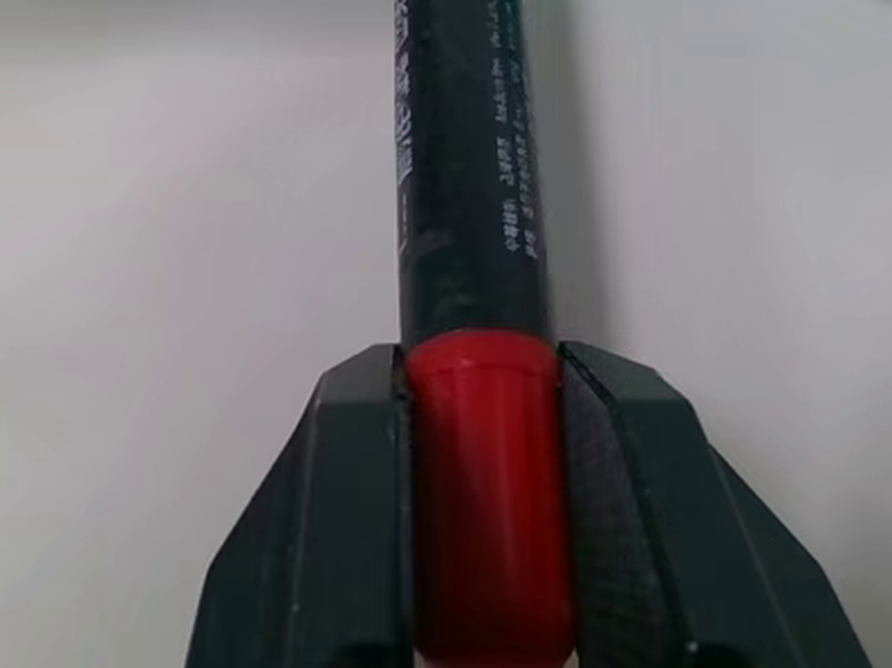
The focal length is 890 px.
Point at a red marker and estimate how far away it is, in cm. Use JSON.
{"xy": [491, 523], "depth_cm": 7.8}
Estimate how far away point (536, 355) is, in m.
0.09
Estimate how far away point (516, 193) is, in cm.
10.3
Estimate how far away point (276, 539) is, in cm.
6.5
